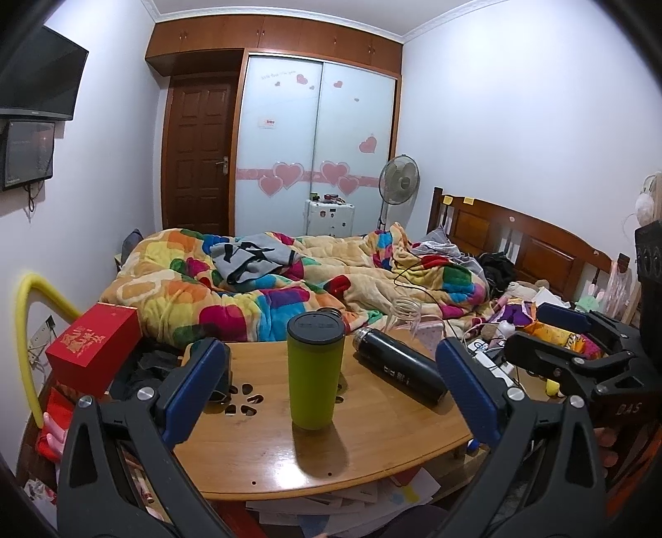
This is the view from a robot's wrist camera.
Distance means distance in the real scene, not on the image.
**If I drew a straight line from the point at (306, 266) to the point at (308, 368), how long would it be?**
74.8 centimeters

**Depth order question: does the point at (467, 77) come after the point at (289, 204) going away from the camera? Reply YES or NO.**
NO

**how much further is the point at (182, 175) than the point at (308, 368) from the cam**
211.5 centimeters

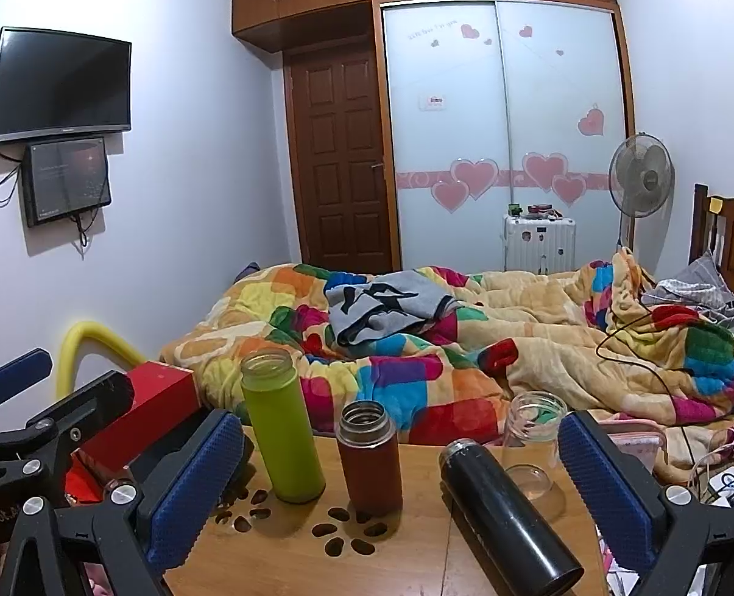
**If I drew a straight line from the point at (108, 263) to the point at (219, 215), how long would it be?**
94.0 centimeters

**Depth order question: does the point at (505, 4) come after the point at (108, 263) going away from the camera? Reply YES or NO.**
YES

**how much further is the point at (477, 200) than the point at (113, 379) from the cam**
201.8 centimeters

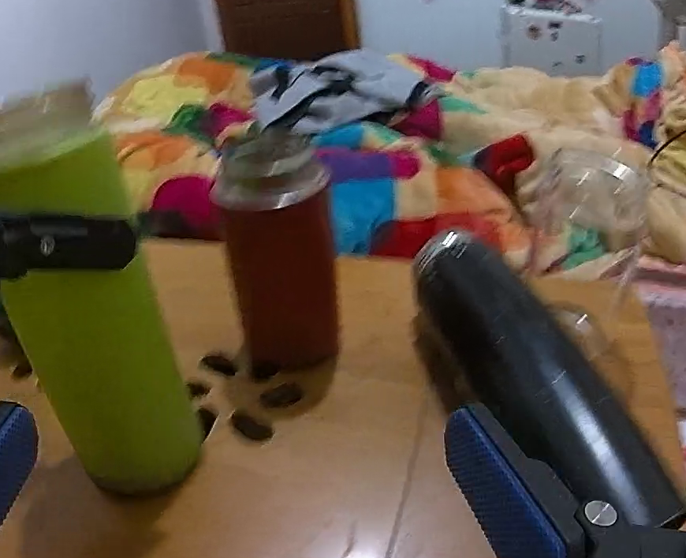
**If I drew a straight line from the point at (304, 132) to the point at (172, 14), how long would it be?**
210.6 centimeters

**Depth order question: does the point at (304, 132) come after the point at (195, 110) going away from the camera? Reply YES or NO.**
NO

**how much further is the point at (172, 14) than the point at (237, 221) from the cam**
203.7 centimeters

